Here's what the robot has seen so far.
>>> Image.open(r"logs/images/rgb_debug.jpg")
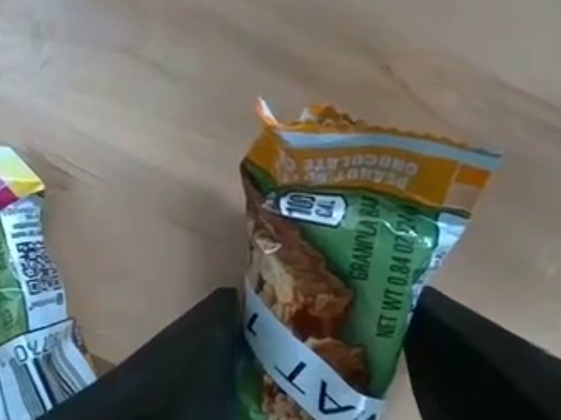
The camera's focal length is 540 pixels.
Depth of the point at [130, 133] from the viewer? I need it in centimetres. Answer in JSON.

{"value_cm": 9.3}

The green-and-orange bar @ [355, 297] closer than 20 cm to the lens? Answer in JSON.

{"value": true}

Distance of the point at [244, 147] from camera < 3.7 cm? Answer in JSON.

{"value": false}

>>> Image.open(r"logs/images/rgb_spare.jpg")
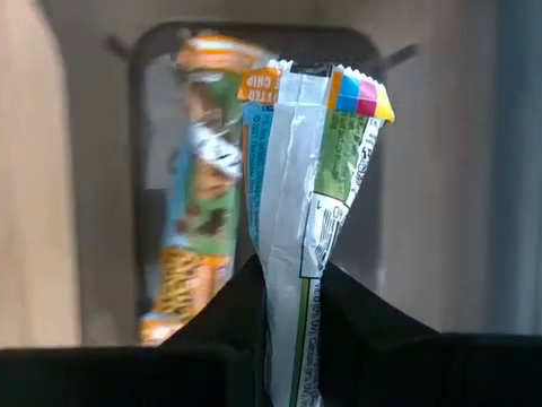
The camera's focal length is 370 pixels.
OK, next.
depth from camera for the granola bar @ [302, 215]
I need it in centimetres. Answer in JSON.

{"value_cm": 8.6}

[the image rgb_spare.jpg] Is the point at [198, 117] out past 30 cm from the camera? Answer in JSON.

{"value": false}

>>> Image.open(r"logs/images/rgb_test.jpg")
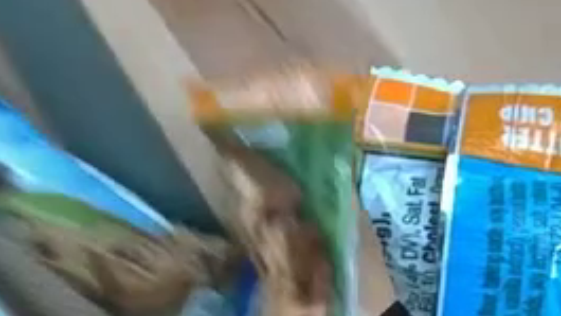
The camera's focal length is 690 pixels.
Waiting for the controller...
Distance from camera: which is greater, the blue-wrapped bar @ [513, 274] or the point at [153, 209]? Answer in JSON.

{"value": "point at [153, 209]"}

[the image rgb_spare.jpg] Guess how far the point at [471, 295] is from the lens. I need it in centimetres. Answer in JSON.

{"value_cm": 20.1}

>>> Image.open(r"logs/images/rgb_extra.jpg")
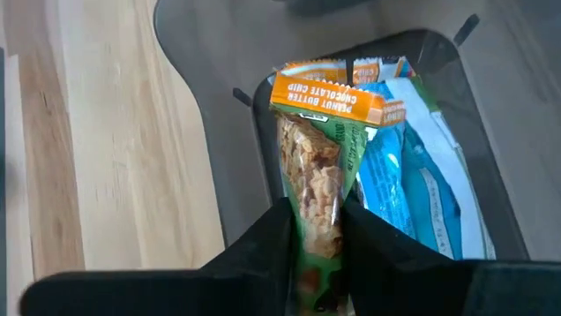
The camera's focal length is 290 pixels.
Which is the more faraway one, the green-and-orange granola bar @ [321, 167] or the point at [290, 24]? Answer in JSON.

{"value": "point at [290, 24]"}

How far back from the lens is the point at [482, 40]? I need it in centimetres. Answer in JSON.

{"value_cm": 15.7}

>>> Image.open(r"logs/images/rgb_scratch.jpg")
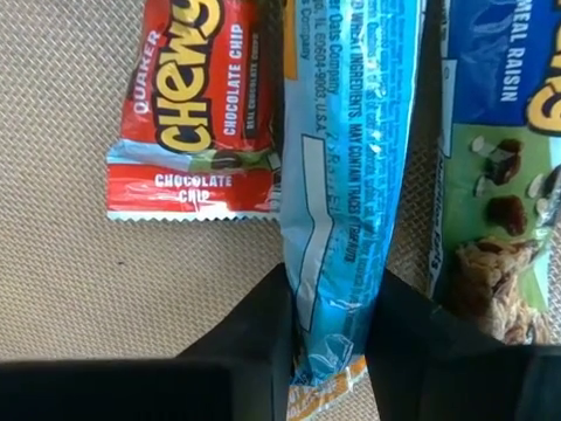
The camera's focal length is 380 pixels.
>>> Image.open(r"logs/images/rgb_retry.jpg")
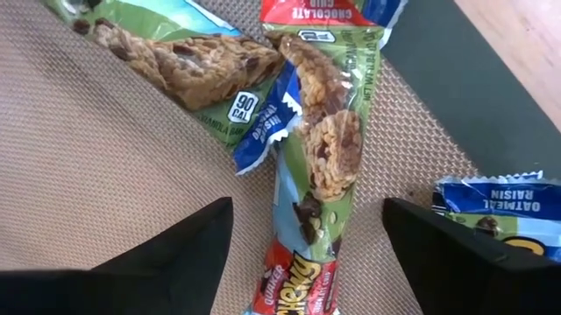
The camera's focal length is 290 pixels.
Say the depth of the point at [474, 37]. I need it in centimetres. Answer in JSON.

{"value_cm": 8.6}

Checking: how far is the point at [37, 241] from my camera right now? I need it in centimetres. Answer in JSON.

{"value_cm": 13.3}

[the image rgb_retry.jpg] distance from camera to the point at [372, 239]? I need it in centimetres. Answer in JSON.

{"value_cm": 10.9}

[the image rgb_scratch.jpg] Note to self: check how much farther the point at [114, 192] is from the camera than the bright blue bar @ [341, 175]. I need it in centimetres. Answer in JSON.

{"value_cm": 2.3}

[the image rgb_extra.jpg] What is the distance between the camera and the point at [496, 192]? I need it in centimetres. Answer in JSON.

{"value_cm": 14.5}

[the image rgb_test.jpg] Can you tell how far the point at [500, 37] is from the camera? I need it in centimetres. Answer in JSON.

{"value_cm": 16.3}

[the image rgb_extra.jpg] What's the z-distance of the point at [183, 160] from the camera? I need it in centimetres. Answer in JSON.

{"value_cm": 19.3}

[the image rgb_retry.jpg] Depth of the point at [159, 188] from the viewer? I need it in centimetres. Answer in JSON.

{"value_cm": 11.6}

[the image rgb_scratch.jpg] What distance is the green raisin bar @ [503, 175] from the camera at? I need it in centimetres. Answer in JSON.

{"value_cm": 7.1}

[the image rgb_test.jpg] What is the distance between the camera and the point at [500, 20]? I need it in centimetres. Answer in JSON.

{"value_cm": 16.3}

